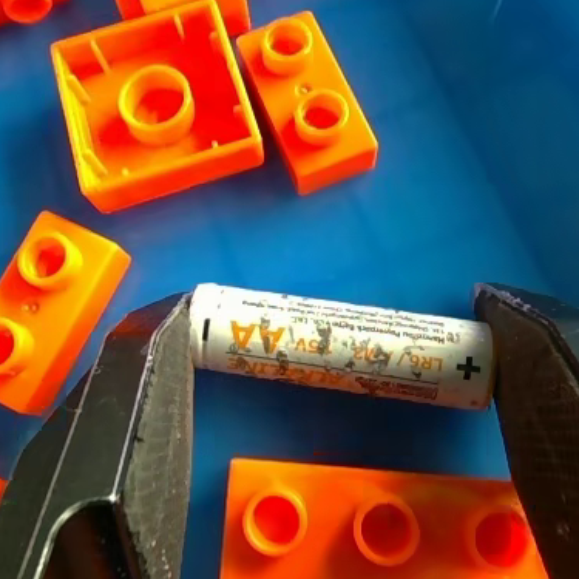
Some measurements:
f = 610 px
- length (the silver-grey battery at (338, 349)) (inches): 1.9
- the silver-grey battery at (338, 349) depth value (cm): 9.4
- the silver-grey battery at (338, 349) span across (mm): 14
